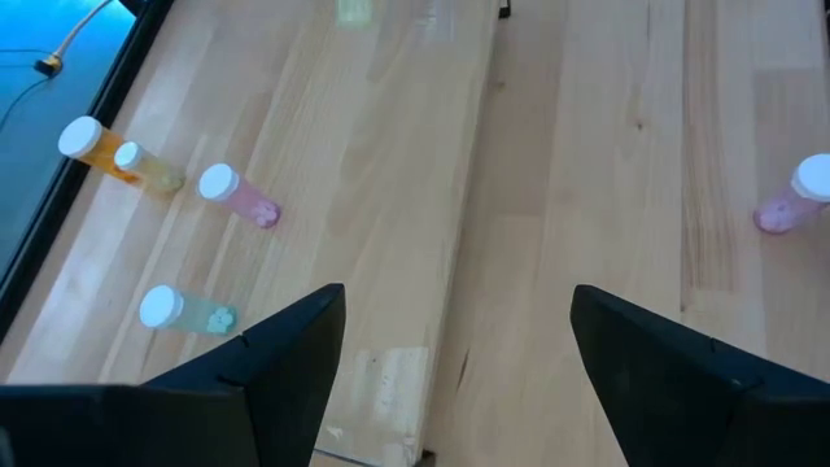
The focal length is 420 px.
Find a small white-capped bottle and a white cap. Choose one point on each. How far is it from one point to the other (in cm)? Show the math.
Small white-capped bottle: at (177, 310), depth ≈ 26.3 cm
White cap: at (79, 138), depth ≈ 41.4 cm
Gap across the image ≈ 23.6 cm
Depth gap = 41.4 − 26.3 = 15.1 cm
Straight-line distance = √(gap across the image² + depth gap²) = √(23.6² + 15.1²) = 28.0 cm
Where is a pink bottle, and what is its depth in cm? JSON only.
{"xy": [226, 188], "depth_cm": 28.4}
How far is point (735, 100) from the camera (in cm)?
31.8
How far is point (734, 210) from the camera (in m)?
0.291
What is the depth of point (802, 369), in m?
0.250
